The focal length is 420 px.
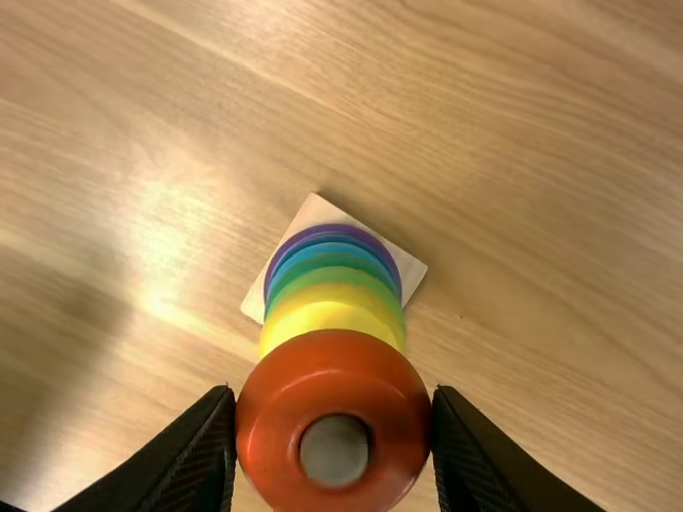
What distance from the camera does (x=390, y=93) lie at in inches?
9.87

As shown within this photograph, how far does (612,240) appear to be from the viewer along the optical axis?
0.867ft

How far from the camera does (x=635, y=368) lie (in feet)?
0.910

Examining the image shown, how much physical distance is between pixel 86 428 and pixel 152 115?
0.215m

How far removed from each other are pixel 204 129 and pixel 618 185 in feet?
0.858

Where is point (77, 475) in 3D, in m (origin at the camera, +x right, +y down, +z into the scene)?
(-0.180, 0.153, 0.287)

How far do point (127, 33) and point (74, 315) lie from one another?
0.592 ft

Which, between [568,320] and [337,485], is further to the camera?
[568,320]

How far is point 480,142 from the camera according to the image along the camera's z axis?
255mm

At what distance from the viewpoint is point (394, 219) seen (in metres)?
0.262

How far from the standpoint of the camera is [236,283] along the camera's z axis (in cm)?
26.8

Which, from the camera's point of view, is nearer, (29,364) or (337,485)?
(337,485)

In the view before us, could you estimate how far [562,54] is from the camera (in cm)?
24.7

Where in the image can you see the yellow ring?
(332, 310)

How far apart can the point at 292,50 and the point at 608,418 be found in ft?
1.051

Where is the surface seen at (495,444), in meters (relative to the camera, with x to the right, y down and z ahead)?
(0.025, 0.029, 0.065)

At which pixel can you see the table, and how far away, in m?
(533, 160), 0.257 m

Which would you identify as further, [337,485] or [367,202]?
[367,202]

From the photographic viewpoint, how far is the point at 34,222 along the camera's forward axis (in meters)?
0.261

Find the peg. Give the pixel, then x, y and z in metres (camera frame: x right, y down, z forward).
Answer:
[334,452], at (0.000, 0.040, 0.083)
